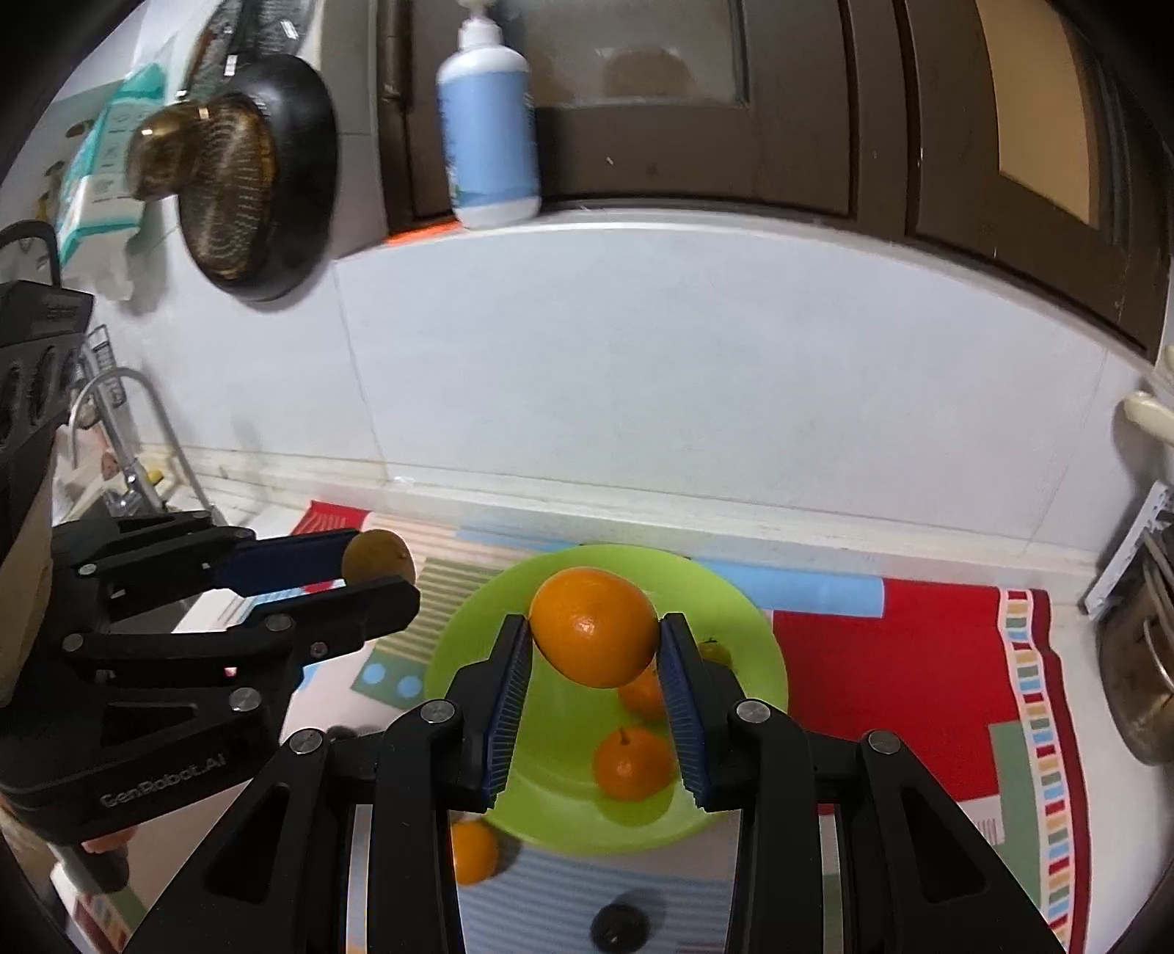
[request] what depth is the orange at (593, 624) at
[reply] 104 millimetres
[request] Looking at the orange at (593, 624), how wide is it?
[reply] 34 millimetres
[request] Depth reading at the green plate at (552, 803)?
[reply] 198 millimetres
